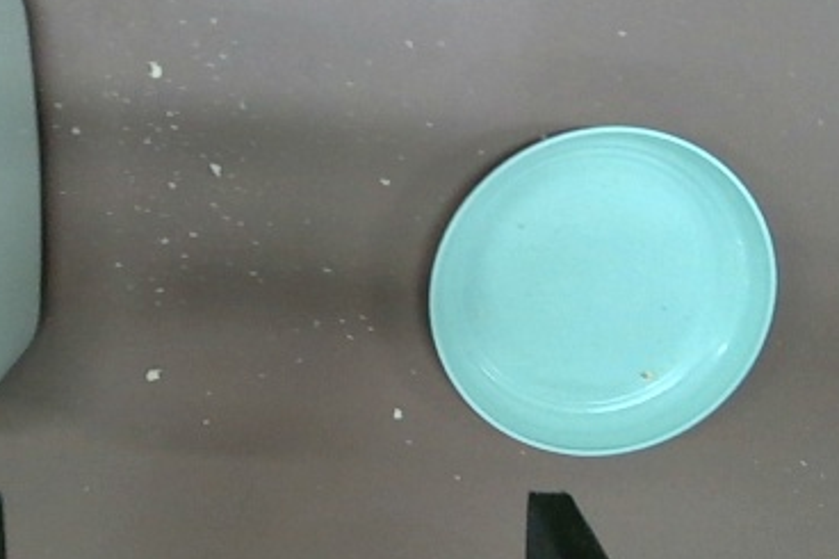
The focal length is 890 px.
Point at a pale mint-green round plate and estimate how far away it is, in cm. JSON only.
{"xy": [603, 290], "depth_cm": 52.5}
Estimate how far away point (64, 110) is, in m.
0.506
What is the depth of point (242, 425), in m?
0.548
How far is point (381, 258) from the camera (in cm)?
52.6
